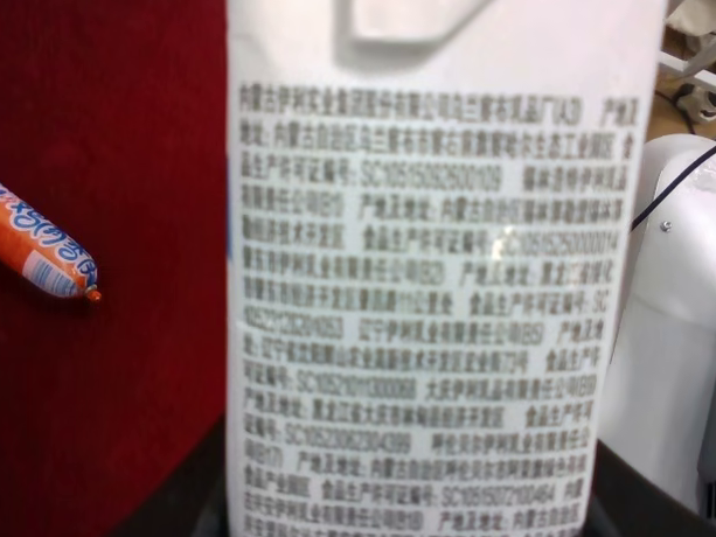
Operator: Tell me the distance from the viewpoint to the spot at (188, 298).
Robot: Approx. 37.3 cm
Operator: Need depth of the spot at (258, 246) from the camera.
Robot: Approx. 6.9 cm
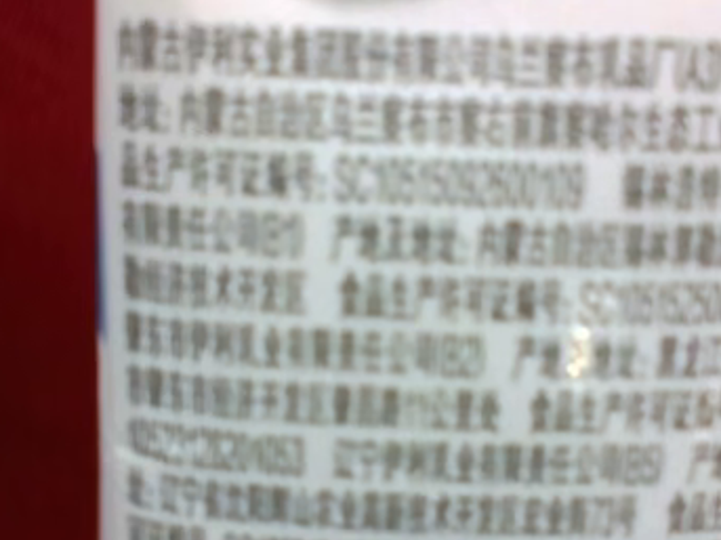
Operator: Tell me the distance from the viewpoint to the spot at (356, 181).
Robot: Approx. 6.7 cm
Operator: Need depth of the spot at (349, 141) from the camera.
Robot: Approx. 6.6 cm
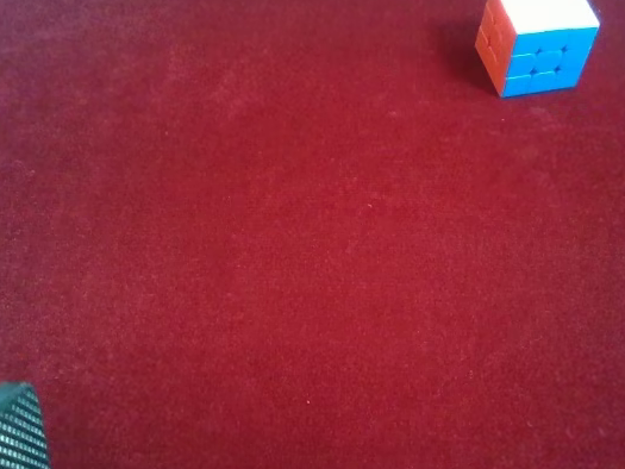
Operator: Tell me the distance from the viewpoint to the spot at (298, 302).
Robot: Approx. 41.1 cm
Operator: Need depth of the spot at (474, 271) from the camera.
Robot: Approx. 42.5 cm
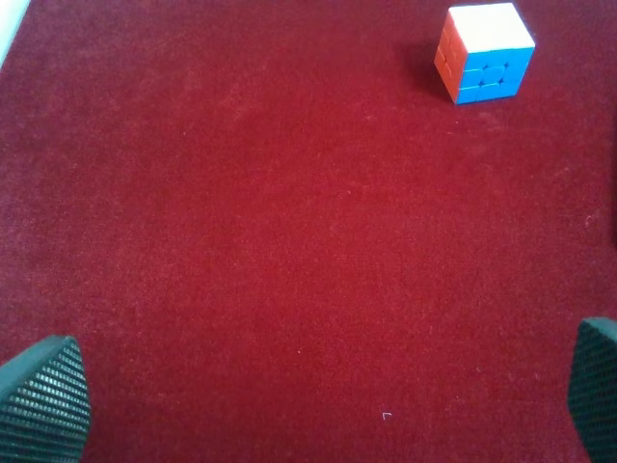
Operator: Tell me the distance from the viewpoint to the spot at (32, 310).
Robot: Approx. 38.8 cm
Operator: Need depth of the spot at (227, 247) from the camera.
Robot: Approx. 42.0 cm
